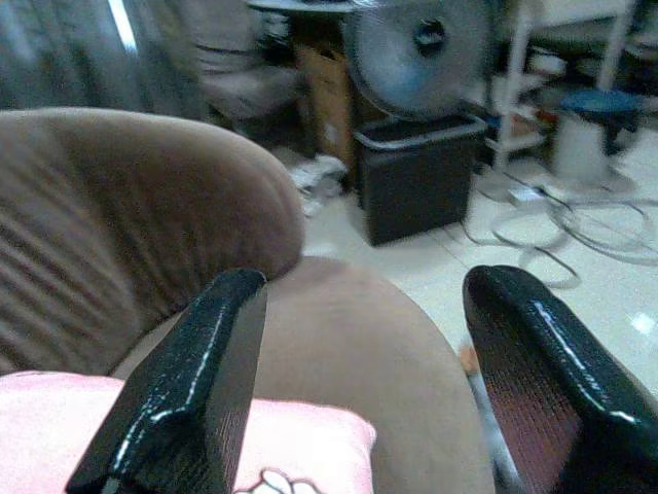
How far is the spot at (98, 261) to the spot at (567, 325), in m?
About 0.653 meters
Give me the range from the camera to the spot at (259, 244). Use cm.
About 71.9 centimeters
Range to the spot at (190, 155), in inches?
About 25.6 inches
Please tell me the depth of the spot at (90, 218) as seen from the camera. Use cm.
About 59.7 centimeters
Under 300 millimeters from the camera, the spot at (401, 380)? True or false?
False
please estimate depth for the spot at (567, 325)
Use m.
About 0.071 meters
